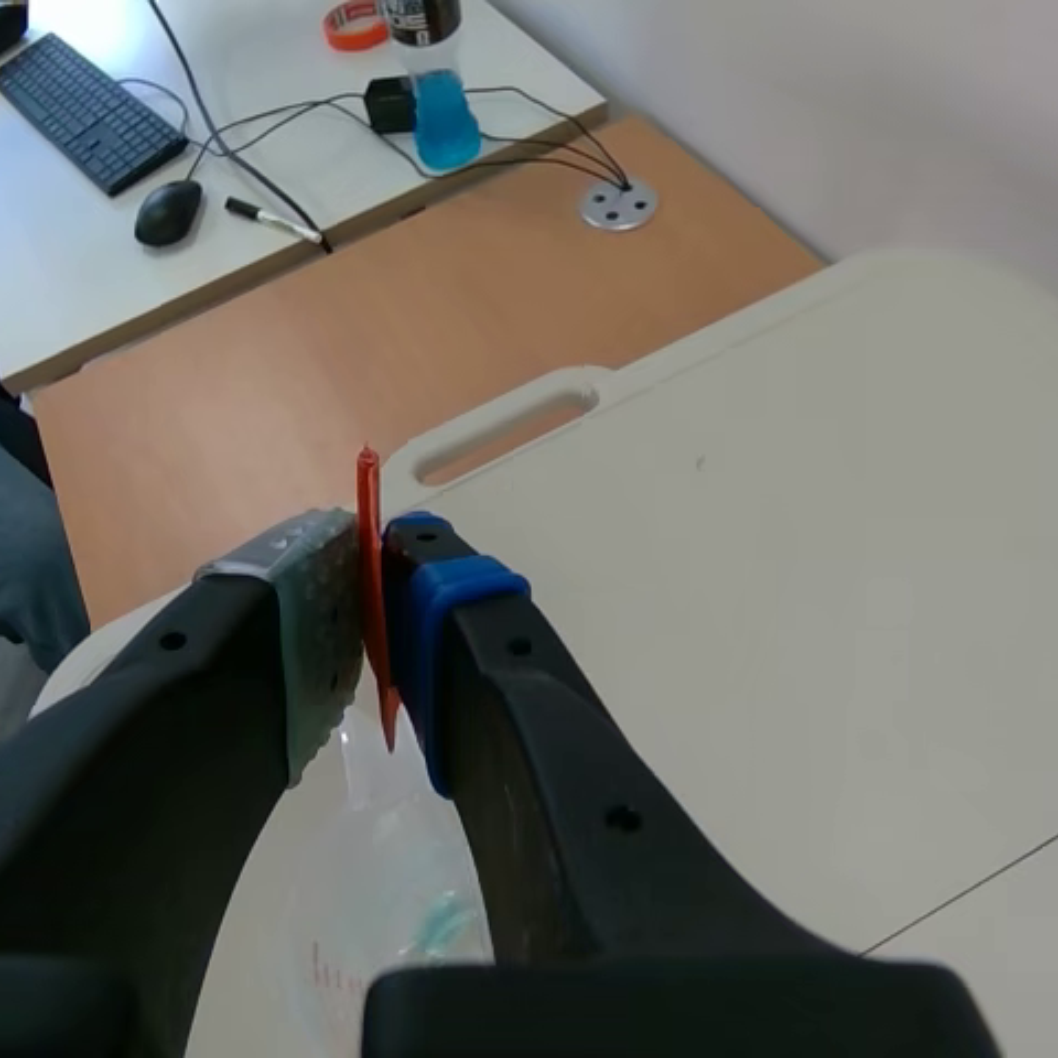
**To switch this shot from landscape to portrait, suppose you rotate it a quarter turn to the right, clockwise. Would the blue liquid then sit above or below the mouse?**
Below

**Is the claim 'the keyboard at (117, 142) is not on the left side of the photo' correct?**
No

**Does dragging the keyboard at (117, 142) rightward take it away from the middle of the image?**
No

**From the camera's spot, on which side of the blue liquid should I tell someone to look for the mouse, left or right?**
Left

